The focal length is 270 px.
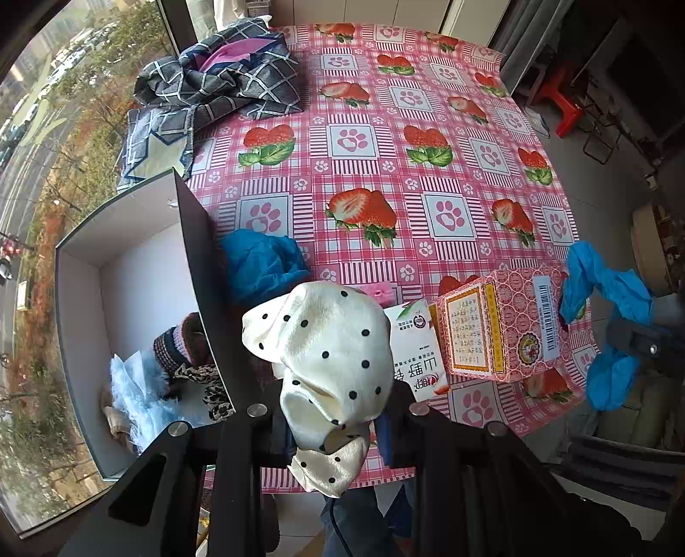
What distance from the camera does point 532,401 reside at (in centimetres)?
25.6

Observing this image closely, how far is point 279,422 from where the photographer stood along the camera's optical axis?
0.071m

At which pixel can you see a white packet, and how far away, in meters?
(418,356), 0.221 meters

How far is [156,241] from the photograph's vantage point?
0.952ft

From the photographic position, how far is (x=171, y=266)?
0.285 meters

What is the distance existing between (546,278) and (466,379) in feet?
0.574

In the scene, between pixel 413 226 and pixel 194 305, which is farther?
pixel 413 226

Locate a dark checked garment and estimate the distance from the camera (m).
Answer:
(222, 83), 0.298 m

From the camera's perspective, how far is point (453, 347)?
21.8cm

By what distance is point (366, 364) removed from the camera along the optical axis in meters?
0.075

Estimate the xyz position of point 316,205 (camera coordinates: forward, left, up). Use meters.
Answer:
(0.321, 0.032, 0.091)

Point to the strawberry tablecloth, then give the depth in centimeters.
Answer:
(386, 149), 35.3 centimeters

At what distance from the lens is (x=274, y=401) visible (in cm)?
8.0

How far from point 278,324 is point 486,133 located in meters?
0.514

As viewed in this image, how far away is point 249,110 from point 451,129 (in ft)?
1.119

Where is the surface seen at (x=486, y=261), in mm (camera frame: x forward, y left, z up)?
(323, -196, 25)

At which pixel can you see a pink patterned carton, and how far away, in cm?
(498,326), 15.5 cm

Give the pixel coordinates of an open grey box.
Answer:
(84, 309)

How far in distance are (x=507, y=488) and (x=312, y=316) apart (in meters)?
0.075

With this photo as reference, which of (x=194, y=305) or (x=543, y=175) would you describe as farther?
(x=543, y=175)

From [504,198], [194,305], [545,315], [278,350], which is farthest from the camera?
[504,198]

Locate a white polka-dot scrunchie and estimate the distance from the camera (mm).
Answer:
[330,356], 76 mm

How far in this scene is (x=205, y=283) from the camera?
0.217m
